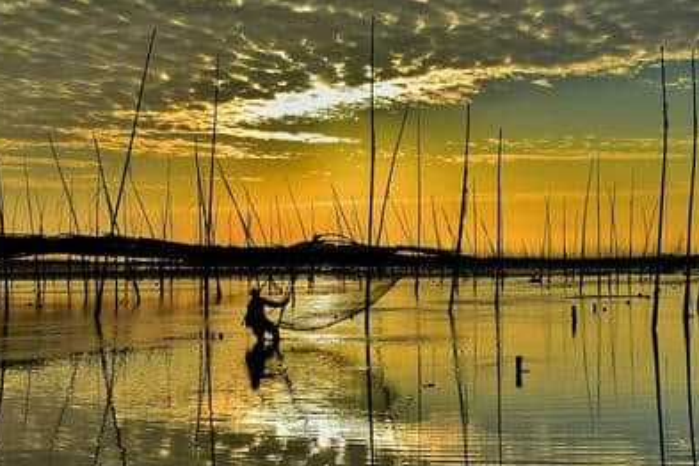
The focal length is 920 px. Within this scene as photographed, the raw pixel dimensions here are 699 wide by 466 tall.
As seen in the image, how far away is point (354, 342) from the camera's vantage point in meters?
32.8

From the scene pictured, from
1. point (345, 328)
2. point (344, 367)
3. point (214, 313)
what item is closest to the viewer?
point (344, 367)

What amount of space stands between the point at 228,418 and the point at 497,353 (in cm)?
1291

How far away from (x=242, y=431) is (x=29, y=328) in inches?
1013

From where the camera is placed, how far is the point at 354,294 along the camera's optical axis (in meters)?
69.5

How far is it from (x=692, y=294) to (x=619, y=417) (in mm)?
56690

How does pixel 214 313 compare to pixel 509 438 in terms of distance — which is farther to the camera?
pixel 214 313

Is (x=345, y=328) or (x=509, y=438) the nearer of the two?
(x=509, y=438)

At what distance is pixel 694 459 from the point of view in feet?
41.3

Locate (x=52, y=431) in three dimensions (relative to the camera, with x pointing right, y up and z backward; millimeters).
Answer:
(-4779, -3198, -15261)

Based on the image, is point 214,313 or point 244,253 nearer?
point 214,313

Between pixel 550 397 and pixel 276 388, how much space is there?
5980 mm

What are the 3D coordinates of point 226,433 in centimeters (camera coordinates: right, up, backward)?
(-195, -319, -1493)

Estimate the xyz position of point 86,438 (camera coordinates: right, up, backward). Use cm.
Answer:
(-406, -317, -1459)

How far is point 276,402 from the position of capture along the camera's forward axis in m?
18.3

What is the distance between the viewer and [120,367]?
24.1 meters

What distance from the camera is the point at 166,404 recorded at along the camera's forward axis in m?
18.0

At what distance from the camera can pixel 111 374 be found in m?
22.6

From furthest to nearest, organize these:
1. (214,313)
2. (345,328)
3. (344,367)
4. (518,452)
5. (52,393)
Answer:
(214,313) → (345,328) → (344,367) → (52,393) → (518,452)

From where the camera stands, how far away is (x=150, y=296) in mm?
74144

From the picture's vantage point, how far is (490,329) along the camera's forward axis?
36776 mm

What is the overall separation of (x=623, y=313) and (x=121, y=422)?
118 feet

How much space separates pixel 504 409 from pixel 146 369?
1061cm
